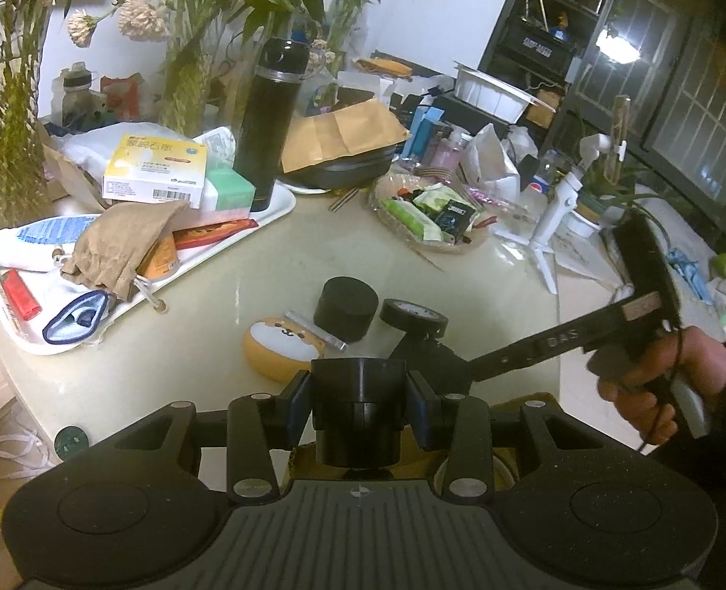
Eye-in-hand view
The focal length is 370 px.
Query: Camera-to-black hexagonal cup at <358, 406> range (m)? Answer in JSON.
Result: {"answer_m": 0.124}
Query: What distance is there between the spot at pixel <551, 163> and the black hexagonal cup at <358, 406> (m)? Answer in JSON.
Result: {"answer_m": 1.378}
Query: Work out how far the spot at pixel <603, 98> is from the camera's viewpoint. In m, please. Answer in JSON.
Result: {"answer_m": 1.628}
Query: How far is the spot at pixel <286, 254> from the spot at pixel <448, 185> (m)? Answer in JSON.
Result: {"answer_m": 0.420}
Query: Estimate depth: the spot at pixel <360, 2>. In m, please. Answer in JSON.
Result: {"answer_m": 0.607}
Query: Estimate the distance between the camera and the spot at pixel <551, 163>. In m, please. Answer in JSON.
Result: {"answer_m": 1.177}
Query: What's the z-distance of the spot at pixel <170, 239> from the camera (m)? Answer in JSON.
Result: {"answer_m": 0.315}
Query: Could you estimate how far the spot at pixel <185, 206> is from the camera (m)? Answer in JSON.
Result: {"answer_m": 0.322}
